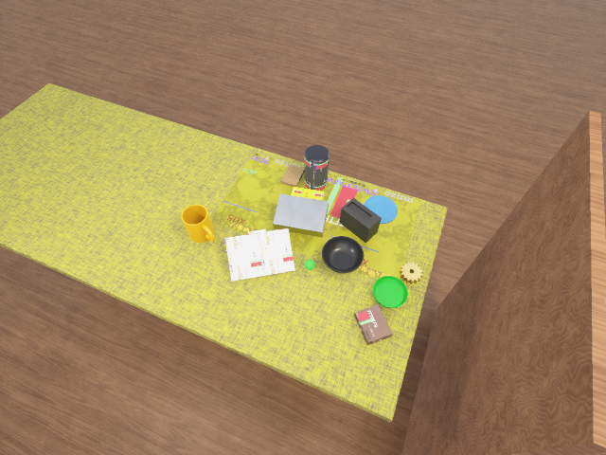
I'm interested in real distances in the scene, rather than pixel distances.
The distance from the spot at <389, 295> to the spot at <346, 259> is 14 cm.
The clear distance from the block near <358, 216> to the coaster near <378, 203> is 2 cm.
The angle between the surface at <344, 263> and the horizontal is 1 degree.
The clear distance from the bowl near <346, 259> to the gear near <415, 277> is 9 cm.
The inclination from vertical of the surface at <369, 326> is 90 degrees.
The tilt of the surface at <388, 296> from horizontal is 0 degrees.
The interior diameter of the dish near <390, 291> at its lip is 8 cm.
